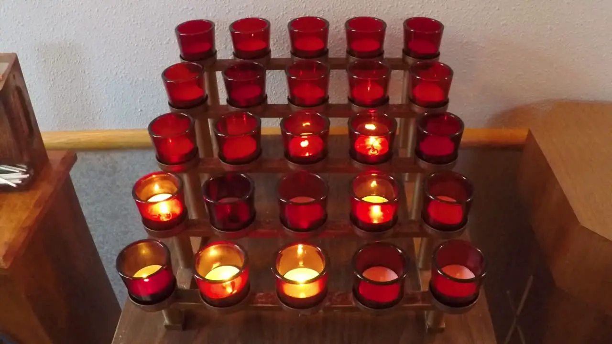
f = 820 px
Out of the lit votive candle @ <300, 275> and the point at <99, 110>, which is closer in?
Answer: the lit votive candle @ <300, 275>
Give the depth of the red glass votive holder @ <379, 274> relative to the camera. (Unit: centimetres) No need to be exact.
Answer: 96 centimetres
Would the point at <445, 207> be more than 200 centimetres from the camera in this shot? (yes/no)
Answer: no
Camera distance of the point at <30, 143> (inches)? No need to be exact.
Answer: 41 inches
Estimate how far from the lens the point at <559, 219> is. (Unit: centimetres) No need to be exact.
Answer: 102 centimetres
